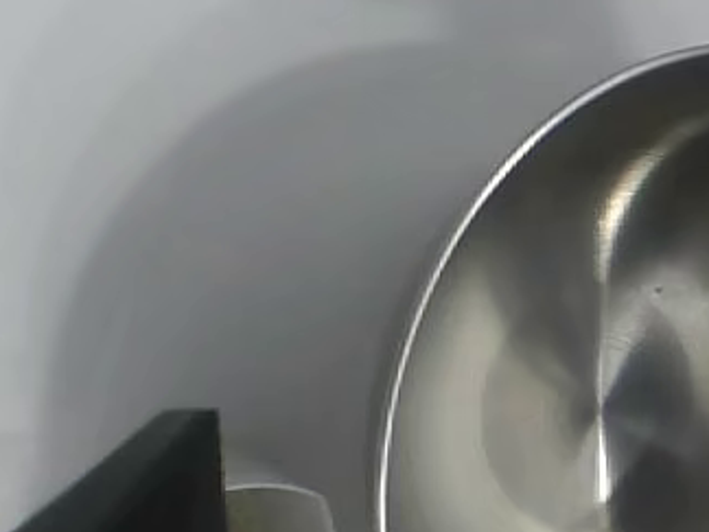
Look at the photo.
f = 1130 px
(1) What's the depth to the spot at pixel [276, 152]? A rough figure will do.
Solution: The camera is 34 centimetres from the spot at pixel [276, 152].
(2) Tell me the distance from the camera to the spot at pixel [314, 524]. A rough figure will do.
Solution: The camera is 33 centimetres from the spot at pixel [314, 524].
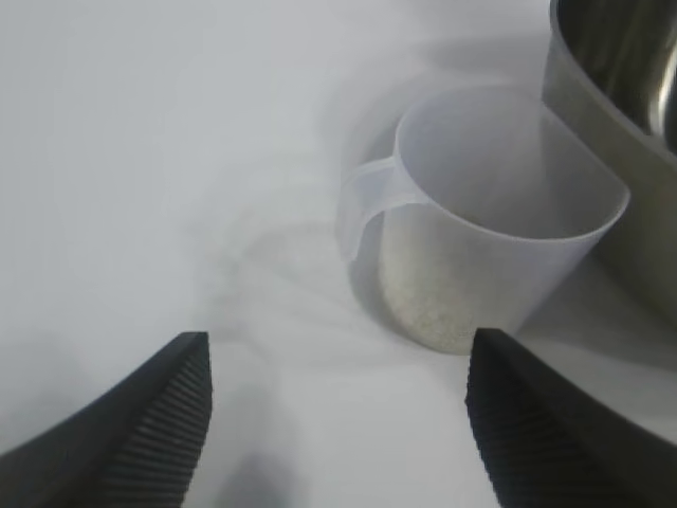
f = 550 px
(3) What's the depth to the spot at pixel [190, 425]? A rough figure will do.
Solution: The camera is 11 centimetres from the spot at pixel [190, 425].
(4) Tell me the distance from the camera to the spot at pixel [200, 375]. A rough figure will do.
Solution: The camera is 11 centimetres from the spot at pixel [200, 375].
